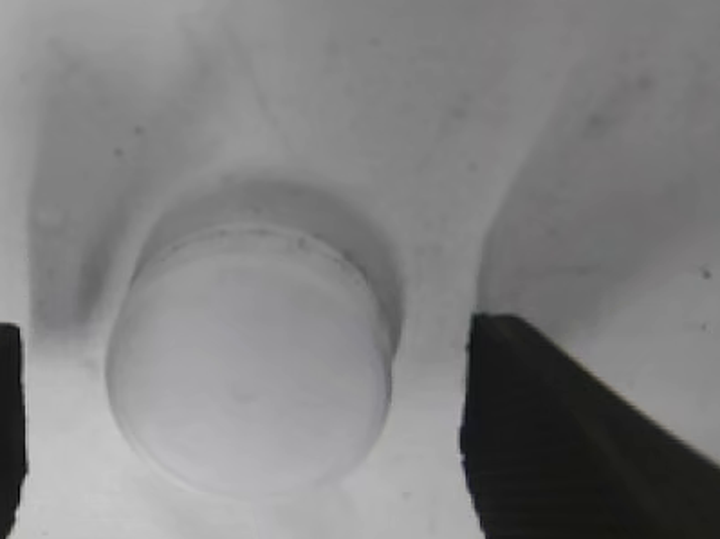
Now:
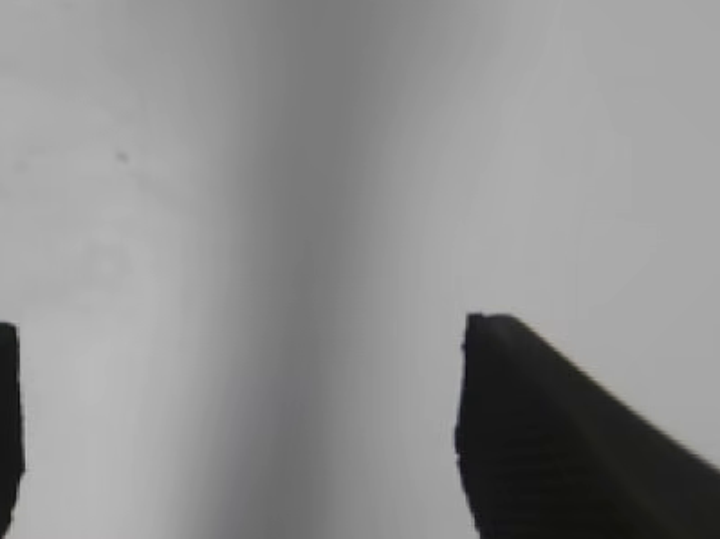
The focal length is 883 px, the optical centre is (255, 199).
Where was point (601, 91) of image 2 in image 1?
out of view
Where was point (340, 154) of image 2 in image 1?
out of view
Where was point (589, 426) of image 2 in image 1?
on the gripper
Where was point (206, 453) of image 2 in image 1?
out of view
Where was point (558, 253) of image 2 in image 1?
out of view
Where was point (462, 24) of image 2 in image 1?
out of view
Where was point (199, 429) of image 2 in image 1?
out of view
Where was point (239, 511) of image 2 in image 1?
out of view
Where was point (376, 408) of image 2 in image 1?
out of view
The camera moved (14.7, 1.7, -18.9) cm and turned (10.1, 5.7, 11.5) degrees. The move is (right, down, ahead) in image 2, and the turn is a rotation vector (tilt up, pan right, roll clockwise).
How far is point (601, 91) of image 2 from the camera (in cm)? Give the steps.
Same point in image 1: out of view, so can't triangulate
Estimated depth ≈ 30.1 cm
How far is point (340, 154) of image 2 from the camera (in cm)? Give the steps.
Same point in image 1: out of view, so can't triangulate
Estimated depth ≈ 30.3 cm
